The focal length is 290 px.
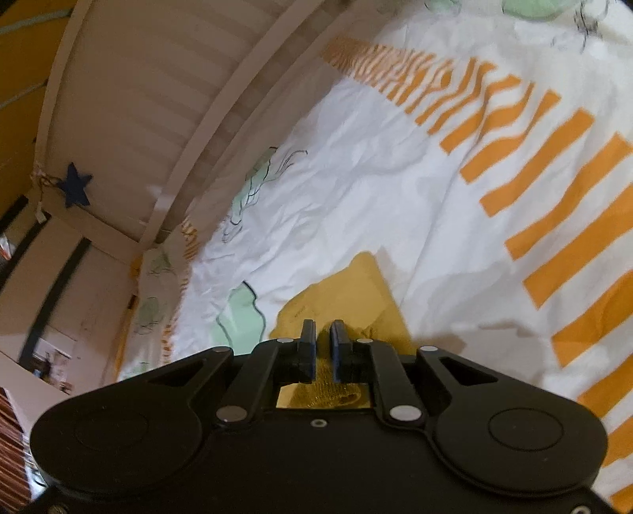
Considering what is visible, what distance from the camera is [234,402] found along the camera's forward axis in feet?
0.20

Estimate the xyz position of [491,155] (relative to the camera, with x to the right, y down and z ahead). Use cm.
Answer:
(10.4, -6.4, 14.9)

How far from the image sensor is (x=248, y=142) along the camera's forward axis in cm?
82.7

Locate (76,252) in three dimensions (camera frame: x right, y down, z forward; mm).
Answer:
(-1075, -36, 975)

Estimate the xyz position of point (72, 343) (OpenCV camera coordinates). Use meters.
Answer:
(-0.957, 0.319, 0.806)

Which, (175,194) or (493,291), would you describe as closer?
(493,291)

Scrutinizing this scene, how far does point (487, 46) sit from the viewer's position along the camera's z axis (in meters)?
0.19

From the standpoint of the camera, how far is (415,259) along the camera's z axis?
0.18m

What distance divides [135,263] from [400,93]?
1.26 metres

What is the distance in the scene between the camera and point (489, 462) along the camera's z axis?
0.123 feet

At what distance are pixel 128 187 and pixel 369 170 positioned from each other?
1.18 m

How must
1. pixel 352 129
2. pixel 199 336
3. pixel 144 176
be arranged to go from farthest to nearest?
1. pixel 144 176
2. pixel 199 336
3. pixel 352 129

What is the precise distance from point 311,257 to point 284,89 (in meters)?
0.68

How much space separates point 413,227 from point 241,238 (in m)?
0.42

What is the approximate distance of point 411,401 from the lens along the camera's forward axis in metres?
0.06

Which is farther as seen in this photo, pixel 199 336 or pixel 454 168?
pixel 199 336

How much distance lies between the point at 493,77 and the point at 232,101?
2.804 feet

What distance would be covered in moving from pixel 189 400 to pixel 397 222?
18.0 centimetres

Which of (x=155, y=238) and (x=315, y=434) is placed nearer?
(x=315, y=434)

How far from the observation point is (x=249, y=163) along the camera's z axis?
0.80m

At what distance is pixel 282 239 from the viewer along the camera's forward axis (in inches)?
14.18

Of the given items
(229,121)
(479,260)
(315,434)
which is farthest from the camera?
(229,121)

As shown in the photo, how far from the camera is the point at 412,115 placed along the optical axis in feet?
0.79
